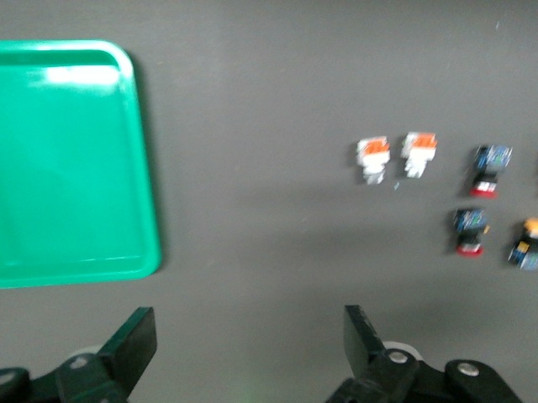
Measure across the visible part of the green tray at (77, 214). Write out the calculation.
Actual span ≈ 33.5 cm
Edge pixels: (77, 40), (80, 282)
Span in pixels = √((80 - 77)² + (282 - 40)²) = 242 px
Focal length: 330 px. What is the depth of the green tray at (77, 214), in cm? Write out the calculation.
Distance = focal length × actual span / span in pixels = 330 × 33.5 / 242 = 45.7 cm
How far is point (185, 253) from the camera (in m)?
0.52
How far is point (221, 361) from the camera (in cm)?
57.7
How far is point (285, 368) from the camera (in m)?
0.59
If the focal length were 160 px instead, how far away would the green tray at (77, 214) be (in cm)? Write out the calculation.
Distance = focal length × actual span / span in pixels = 160 × 33.5 / 242 = 22.1 cm
